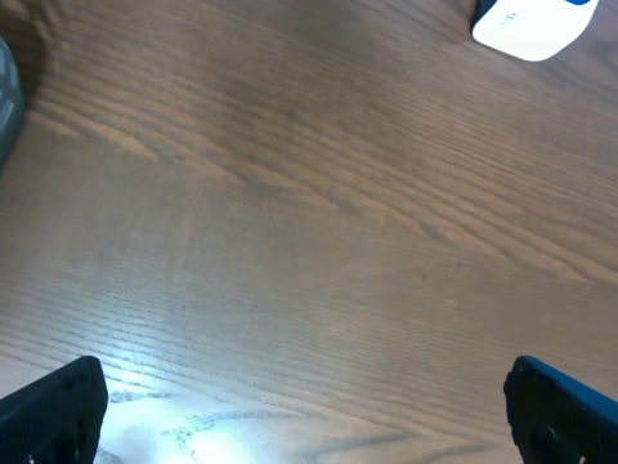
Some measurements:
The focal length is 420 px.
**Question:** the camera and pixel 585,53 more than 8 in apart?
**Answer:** yes

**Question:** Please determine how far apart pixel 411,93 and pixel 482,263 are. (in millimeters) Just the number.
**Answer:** 177

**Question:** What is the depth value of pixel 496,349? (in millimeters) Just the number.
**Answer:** 409

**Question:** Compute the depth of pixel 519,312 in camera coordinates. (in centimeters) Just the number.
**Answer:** 41.7

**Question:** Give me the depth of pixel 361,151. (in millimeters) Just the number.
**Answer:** 383

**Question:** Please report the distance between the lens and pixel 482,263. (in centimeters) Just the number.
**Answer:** 40.8

